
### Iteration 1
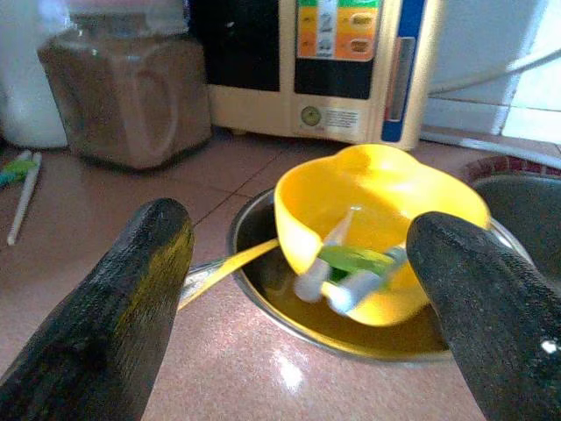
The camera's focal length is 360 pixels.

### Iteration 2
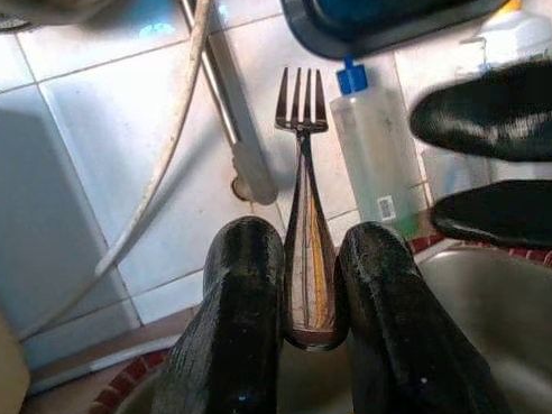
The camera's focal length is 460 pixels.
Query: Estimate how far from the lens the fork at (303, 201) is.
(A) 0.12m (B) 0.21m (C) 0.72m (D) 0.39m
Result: (A) 0.12m
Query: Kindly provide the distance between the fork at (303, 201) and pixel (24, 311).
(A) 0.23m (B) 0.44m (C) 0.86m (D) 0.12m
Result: (B) 0.44m
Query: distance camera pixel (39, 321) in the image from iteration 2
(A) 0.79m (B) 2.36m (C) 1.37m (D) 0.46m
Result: (D) 0.46m
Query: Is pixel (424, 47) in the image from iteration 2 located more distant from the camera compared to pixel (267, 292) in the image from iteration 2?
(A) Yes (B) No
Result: (A) Yes
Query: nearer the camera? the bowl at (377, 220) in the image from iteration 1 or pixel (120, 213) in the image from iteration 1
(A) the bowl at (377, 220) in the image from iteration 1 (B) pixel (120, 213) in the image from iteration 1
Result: (A) the bowl at (377, 220) in the image from iteration 1
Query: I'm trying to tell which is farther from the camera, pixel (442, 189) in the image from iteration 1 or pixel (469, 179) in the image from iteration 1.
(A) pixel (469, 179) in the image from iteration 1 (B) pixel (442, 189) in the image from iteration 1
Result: (A) pixel (469, 179) in the image from iteration 1
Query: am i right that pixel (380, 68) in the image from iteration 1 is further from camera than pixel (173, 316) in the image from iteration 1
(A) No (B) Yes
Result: (B) Yes
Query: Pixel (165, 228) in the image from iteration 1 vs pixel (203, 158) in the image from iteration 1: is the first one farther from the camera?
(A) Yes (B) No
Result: (B) No
